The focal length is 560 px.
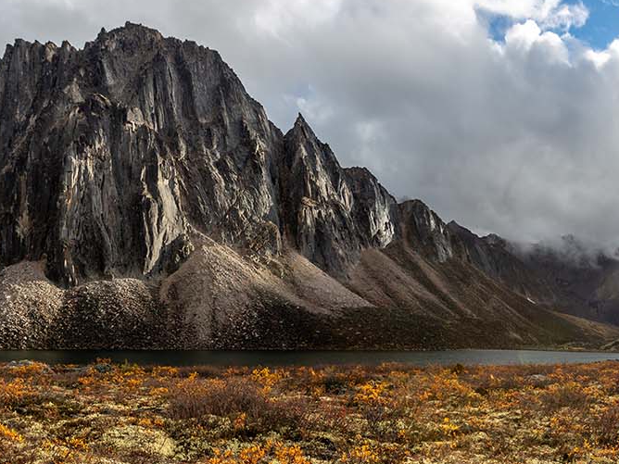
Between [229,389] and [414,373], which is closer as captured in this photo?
[229,389]

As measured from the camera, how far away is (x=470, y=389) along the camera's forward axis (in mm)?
31357

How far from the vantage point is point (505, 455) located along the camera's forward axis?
1937 centimetres

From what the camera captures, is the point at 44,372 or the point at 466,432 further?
the point at 44,372

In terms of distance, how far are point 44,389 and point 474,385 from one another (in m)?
23.4

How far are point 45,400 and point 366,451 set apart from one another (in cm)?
1453

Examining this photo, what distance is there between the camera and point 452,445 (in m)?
19.8

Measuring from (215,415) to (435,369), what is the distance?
2441 cm

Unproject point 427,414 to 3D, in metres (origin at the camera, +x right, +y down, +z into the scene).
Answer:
(4.37, 7.46, 24.23)

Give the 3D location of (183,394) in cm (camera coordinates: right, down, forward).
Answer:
(-582, 737, 2453)

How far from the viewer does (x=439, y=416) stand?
79.4 ft

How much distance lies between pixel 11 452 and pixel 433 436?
1410 centimetres

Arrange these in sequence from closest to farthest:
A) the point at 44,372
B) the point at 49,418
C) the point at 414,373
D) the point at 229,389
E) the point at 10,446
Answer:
the point at 10,446
the point at 49,418
the point at 229,389
the point at 44,372
the point at 414,373

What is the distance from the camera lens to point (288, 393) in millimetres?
28429

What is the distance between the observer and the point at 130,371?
36.2 metres

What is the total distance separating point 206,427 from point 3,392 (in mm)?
10610

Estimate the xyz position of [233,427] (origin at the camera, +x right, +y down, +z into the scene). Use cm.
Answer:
(-297, 722, 2041)

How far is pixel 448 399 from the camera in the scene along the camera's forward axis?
28.1 metres

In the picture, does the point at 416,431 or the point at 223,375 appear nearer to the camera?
the point at 416,431

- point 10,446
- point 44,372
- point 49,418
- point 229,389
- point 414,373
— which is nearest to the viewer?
point 10,446

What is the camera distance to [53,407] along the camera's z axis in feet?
72.5

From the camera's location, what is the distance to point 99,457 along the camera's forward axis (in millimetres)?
16034

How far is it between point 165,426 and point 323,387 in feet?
39.7
